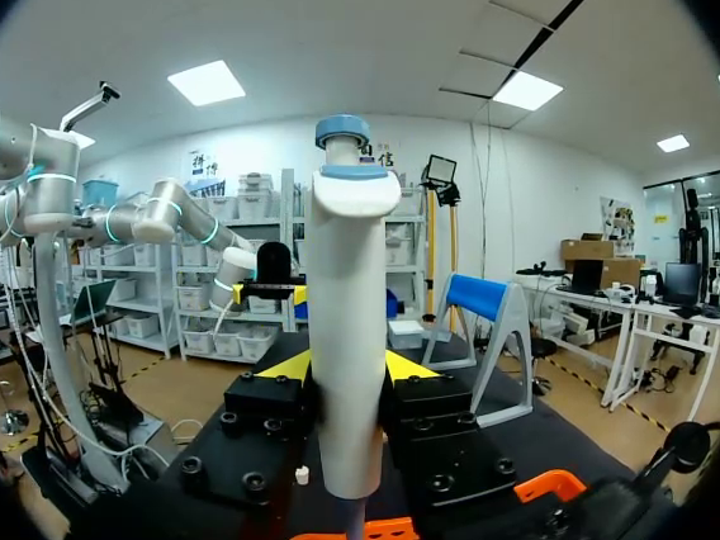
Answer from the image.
- Which would the camera see as farther away: point 492,292 or point 216,369? Tell me briefly.
- That's point 216,369.
- Which would the camera see as farther away: point 285,81 or point 413,259? Tell me briefly.
- That's point 413,259.
- Which would the camera see as farther away: point 517,326 or point 303,157? Tell me briefly.
- That's point 303,157.
- Checking: how far is point 146,259 from my camera right now? Tell me briefly.
- Roughly 2.09 m from the viewpoint.
- how far between point 216,369 and point 492,292
Tell me briefly.
- Looks like 2.48 m.
